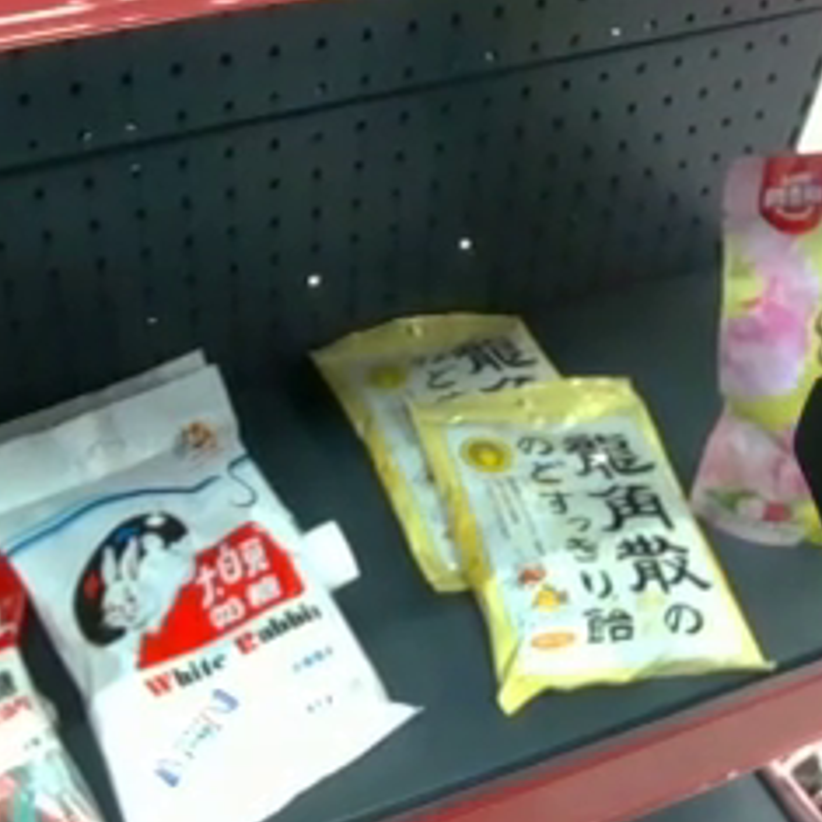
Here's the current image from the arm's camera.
the white candy bag located at (145, 529) length estimate - 212 mm.
width across the white candy bag located at (145, 529) - 118 mm.
depth reading for the white candy bag located at (145, 529) - 541 mm.
